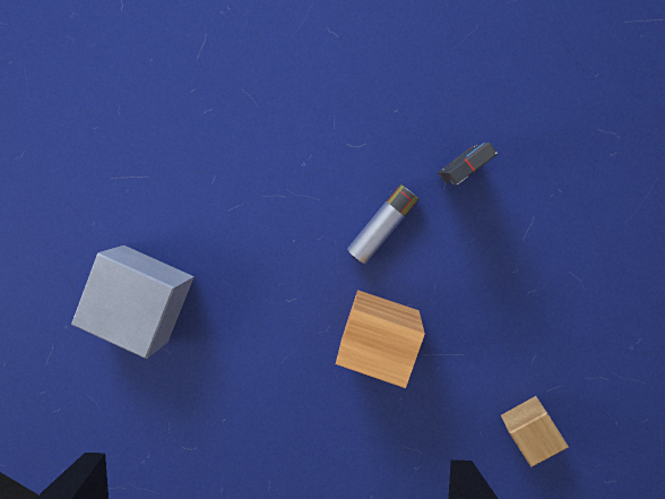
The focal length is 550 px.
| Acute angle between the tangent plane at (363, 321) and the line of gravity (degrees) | 90 degrees |
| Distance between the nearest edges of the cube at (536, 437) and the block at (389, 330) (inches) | 2.7 in |
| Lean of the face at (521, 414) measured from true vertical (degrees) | 0 degrees |
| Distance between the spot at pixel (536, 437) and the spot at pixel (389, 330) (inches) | 4.3 in |
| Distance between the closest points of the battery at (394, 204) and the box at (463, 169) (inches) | 0.7 in |
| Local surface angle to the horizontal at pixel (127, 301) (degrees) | 0 degrees |
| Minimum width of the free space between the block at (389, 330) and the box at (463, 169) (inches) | 3.1 in |
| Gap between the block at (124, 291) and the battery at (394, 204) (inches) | 3.9 in |
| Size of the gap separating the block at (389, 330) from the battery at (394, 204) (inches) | 0.7 in |
